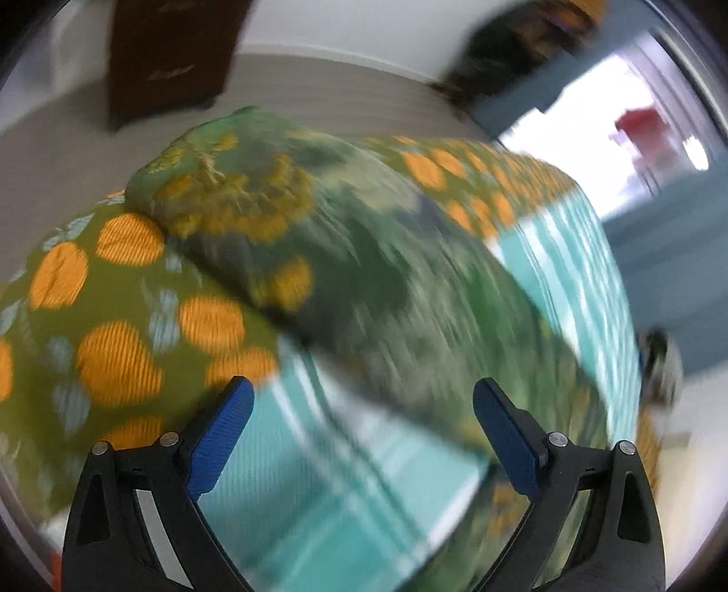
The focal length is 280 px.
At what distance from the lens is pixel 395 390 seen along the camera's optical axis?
0.485 ft

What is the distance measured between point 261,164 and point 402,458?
0.203 metres

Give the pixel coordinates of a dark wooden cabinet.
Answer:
(169, 50)

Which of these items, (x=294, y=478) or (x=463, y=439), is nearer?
(x=294, y=478)

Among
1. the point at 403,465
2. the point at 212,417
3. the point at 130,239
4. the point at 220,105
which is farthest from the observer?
the point at 220,105

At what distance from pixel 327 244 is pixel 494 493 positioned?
24.4 centimetres

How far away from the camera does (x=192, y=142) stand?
0.140 metres

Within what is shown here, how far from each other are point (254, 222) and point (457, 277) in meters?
0.136

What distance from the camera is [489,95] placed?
1560 millimetres

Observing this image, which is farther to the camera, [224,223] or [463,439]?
[463,439]

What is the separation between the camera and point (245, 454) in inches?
4.30

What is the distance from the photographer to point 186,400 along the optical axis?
104 millimetres

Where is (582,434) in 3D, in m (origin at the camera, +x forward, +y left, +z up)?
(0.262, -0.300, -0.175)

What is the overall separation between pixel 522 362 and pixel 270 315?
0.204m

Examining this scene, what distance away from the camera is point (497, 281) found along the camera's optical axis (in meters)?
0.219

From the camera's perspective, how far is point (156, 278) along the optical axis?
11.5cm

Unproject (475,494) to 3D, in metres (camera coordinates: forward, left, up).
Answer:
(0.182, -0.095, -0.158)

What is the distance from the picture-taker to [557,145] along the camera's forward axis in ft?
5.943
